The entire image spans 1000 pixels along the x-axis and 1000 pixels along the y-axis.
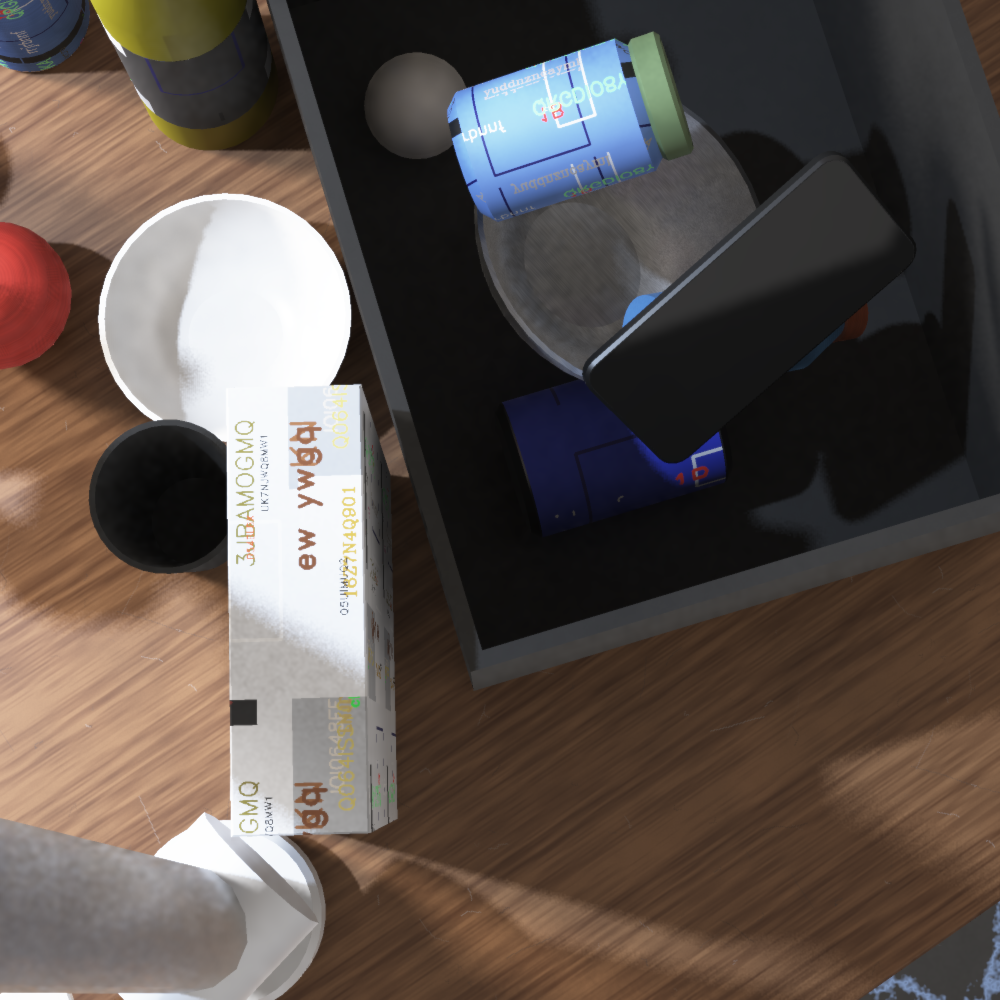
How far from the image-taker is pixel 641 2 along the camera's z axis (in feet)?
3.927

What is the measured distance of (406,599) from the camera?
1.157 m

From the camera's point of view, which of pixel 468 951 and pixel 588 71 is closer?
pixel 588 71

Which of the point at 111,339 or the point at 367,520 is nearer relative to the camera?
the point at 367,520

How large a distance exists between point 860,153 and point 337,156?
11.40 inches

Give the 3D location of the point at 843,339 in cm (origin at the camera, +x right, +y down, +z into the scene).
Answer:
(17.4, -8.1, 108.8)

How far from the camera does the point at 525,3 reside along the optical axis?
1.197 metres

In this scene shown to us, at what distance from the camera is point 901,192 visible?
3.724ft

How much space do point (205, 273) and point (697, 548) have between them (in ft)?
1.008

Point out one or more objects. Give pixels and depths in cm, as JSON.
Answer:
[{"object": "bowl", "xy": [221, 308], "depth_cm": 117.3}, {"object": "ball", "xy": [412, 104], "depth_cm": 113.1}]

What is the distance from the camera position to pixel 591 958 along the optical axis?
1134 mm

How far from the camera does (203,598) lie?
3.794 ft

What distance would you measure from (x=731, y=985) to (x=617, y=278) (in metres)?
0.378

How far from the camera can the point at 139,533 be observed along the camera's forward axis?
112.5 centimetres

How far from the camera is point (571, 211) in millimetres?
1126

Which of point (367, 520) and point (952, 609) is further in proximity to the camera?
point (952, 609)

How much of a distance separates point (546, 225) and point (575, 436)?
0.377 ft

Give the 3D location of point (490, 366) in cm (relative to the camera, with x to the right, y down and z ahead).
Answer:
(-0.5, -7.3, 117.0)
